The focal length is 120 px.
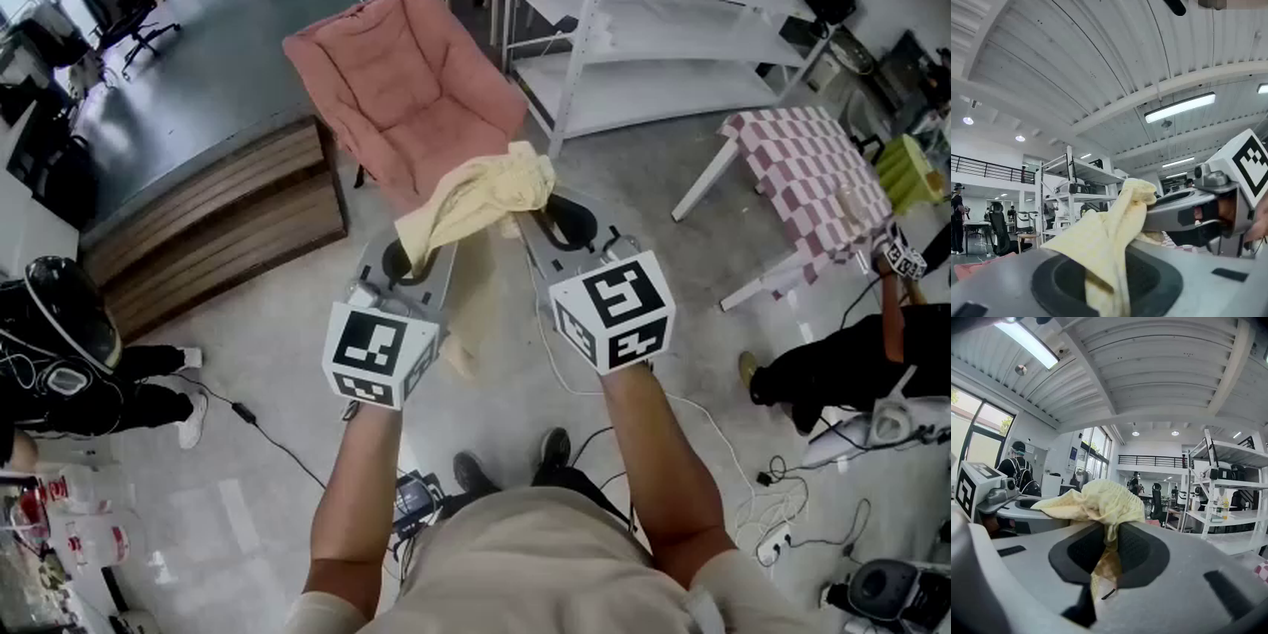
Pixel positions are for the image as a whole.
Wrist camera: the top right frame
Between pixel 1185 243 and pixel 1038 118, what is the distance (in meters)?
2.078

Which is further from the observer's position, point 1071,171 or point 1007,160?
point 1007,160

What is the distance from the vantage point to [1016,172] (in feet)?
19.666

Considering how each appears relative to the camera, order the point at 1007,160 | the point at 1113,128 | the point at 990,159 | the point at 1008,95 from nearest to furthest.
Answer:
the point at 1008,95
the point at 1113,128
the point at 990,159
the point at 1007,160

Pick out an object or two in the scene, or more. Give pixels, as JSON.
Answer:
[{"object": "cloth", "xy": [1102, 261]}]

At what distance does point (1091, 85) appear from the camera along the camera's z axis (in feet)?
5.300

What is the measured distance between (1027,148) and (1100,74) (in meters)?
7.669

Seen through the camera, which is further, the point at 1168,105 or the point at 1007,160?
the point at 1007,160

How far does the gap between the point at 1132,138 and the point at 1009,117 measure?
6.715 metres

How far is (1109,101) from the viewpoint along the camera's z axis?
1954 mm

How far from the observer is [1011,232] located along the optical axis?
13.913 ft

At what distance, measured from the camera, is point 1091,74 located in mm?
1456

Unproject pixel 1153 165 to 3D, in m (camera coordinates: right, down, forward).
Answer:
(1.920, 0.254, 5.127)

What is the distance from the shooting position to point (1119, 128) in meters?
2.712

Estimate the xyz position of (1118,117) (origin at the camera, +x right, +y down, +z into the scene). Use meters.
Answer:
(0.193, -0.810, 2.362)

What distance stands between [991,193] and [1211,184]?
28.510ft

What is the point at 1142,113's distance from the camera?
2309 millimetres

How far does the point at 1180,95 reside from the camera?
74.70 inches
